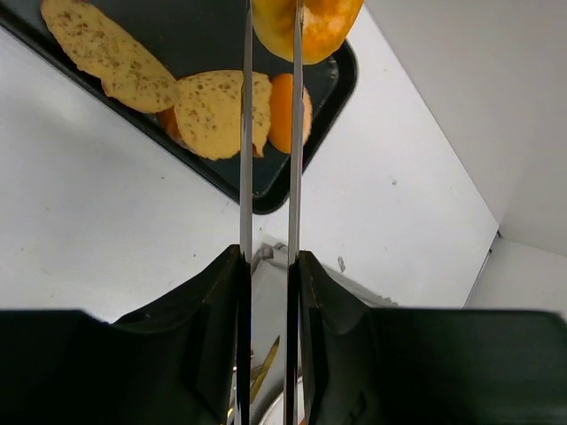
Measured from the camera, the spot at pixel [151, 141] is 33.1 cm away.
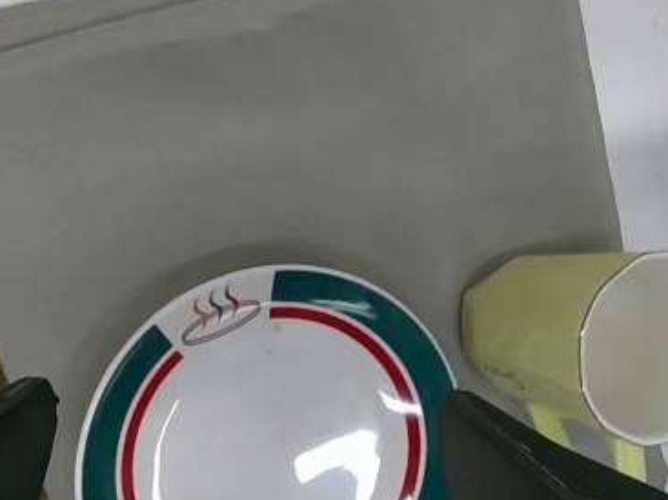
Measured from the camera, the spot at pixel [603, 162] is 44.0 cm away.
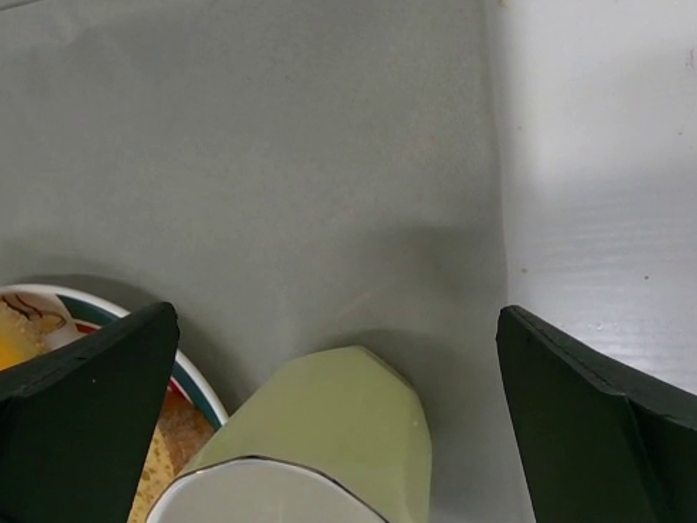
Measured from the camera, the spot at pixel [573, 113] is 22.1 cm away.
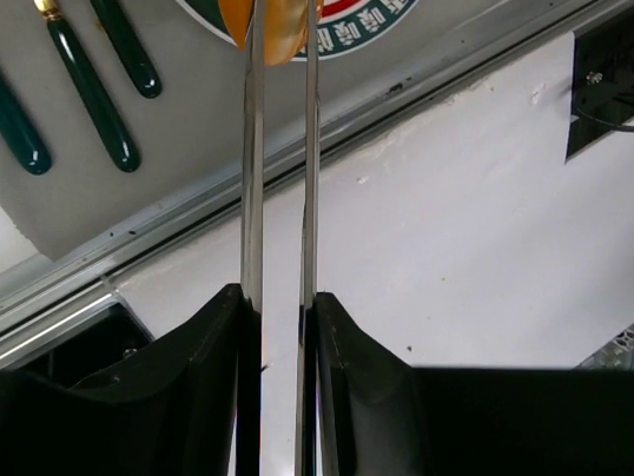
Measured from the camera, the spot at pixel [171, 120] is 26.7 cm away.
